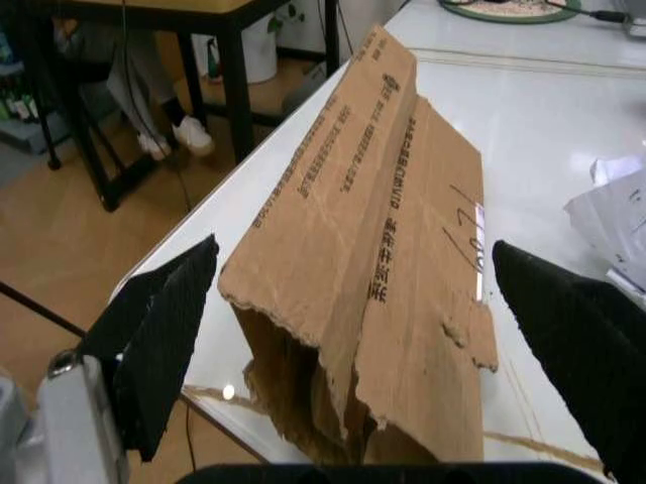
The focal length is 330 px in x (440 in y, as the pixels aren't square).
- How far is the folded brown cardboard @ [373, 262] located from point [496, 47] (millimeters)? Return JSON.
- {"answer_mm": 402}
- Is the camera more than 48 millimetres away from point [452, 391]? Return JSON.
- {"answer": true}
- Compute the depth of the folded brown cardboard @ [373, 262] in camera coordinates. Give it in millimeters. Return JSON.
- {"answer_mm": 129}
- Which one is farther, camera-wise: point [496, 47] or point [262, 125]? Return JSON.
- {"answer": "point [262, 125]"}
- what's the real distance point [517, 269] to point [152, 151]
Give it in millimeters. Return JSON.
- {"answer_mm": 1835}
